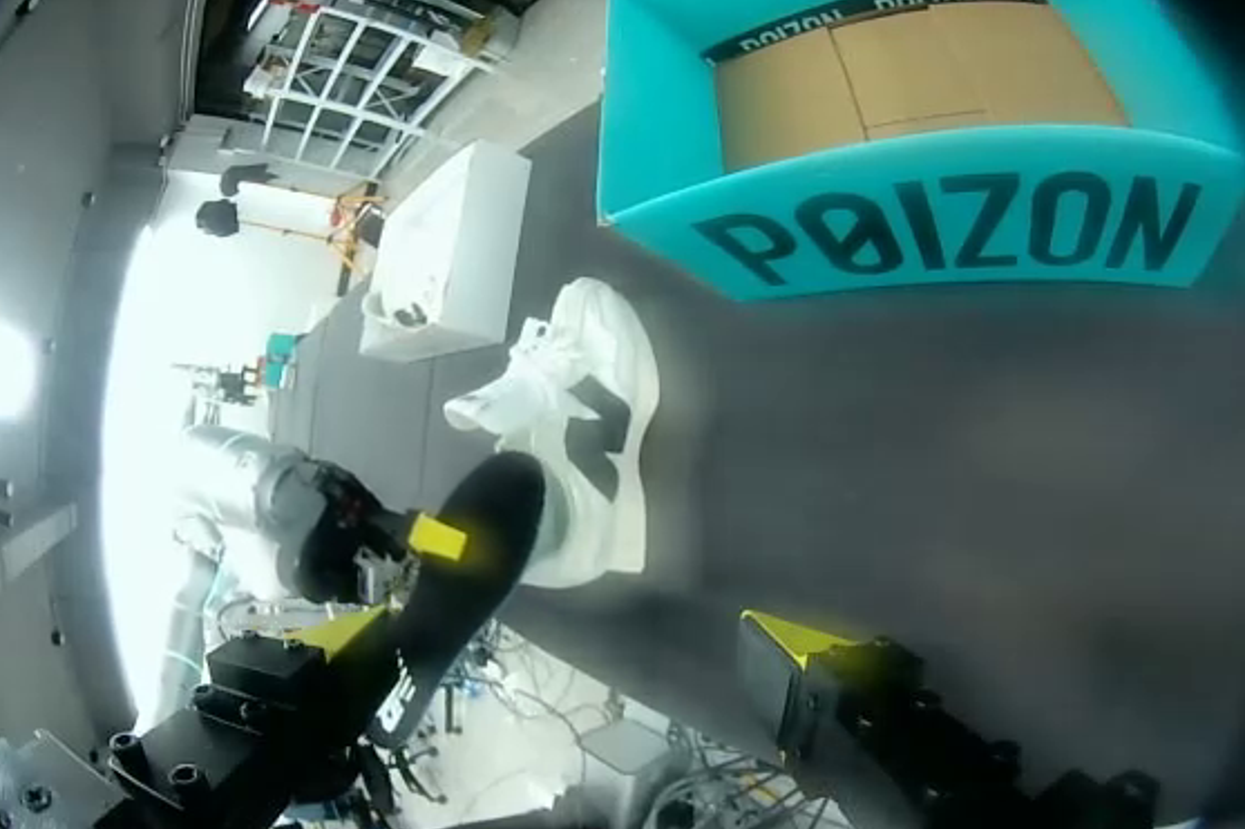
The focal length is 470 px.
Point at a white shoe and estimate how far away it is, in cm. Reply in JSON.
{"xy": [580, 376], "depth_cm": 40.3}
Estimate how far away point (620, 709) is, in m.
1.314
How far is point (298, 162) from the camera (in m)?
3.677
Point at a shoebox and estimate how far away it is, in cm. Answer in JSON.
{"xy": [859, 97], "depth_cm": 25.1}
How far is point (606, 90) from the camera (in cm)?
26.2
